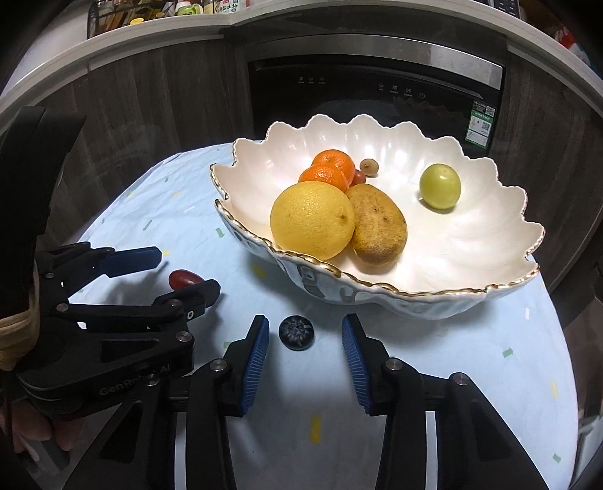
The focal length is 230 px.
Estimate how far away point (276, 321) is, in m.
0.148
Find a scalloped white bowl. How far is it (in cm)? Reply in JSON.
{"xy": [489, 241], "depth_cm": 15.8}
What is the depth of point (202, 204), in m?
0.243
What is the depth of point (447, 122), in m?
0.314
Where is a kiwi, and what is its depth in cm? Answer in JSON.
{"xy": [380, 224], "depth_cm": 15.3}
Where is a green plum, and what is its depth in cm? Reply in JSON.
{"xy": [440, 186], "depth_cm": 19.4}
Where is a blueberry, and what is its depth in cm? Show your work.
Position in the image: (296, 333)
Edges: (278, 333), (314, 333)
Apparent span = 314 - 278 = 36 px
Real span ≈ 2.2 cm
Depth = focal length * real span / apparent span = 230 * 2.2 / 36 = 14.1 cm
